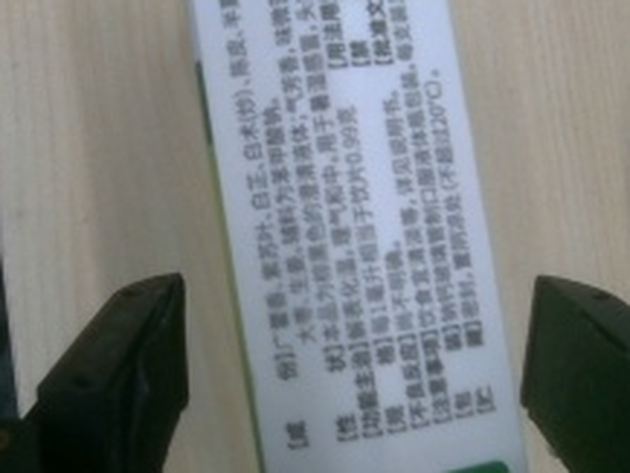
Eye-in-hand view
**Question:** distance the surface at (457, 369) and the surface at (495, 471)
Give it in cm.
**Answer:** 1.1

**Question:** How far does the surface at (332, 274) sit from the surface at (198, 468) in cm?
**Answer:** 10.8

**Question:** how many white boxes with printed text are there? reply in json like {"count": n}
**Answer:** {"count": 1}

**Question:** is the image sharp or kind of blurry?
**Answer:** kind of blurry and low-res

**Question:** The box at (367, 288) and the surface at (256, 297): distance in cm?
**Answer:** 1.1

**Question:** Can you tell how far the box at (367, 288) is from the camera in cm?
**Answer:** 6.5

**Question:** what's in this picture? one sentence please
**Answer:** a white box printed with chinese text lies on a light wood-look surface, with the two dark gripper fingers showing at the left and right edges.

